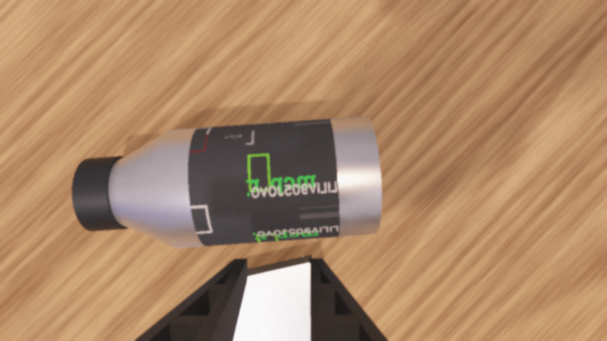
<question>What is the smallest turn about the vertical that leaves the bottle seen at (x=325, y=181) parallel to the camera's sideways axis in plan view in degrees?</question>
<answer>4°</answer>
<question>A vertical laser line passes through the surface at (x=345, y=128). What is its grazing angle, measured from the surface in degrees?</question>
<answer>41°</answer>
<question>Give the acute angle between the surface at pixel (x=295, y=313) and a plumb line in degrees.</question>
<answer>90°</answer>
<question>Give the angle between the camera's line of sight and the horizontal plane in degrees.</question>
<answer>89°</answer>
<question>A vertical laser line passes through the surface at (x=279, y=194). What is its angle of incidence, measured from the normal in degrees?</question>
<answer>11°</answer>
